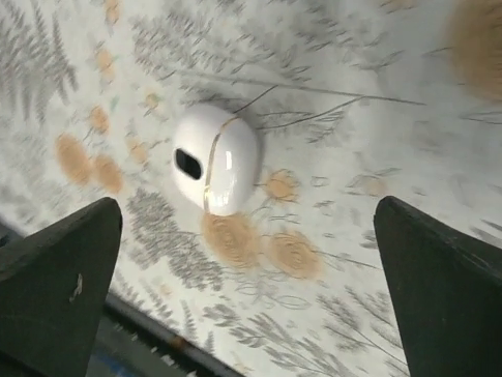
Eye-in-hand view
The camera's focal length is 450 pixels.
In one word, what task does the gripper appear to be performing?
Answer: Reaching.
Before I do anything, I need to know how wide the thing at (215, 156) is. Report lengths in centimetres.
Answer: 4.4 cm
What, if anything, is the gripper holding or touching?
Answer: Nothing at present.
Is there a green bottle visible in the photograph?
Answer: No, there is not.
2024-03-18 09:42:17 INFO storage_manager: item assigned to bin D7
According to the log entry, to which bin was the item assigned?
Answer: The item was assigned to bin D7.
